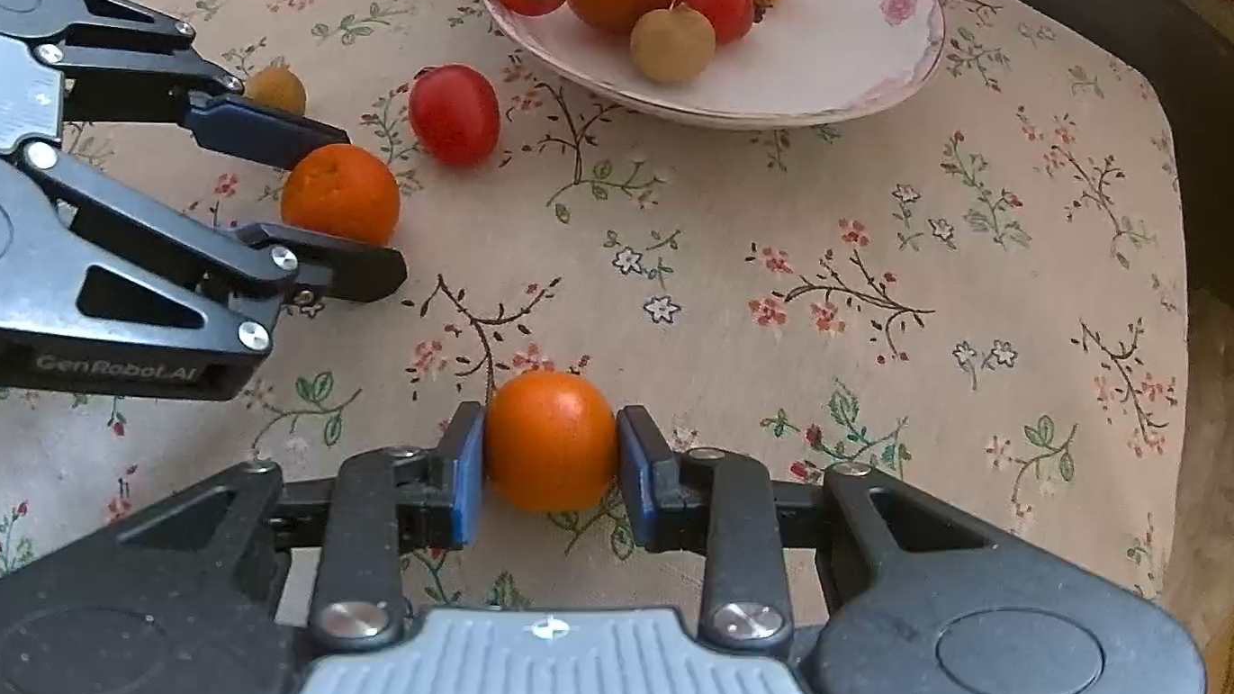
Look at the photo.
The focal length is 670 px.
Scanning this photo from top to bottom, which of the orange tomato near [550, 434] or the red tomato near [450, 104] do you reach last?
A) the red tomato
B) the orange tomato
B
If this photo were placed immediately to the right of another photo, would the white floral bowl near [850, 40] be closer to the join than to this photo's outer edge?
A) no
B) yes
A
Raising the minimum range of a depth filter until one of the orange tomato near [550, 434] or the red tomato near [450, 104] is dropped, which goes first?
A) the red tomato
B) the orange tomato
B
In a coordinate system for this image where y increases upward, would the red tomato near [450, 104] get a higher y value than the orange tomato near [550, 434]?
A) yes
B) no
A
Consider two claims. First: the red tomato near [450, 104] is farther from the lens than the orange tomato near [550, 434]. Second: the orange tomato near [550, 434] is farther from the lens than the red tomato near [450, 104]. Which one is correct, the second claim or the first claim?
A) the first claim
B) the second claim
A
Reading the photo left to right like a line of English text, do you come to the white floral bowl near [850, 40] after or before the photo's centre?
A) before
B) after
B
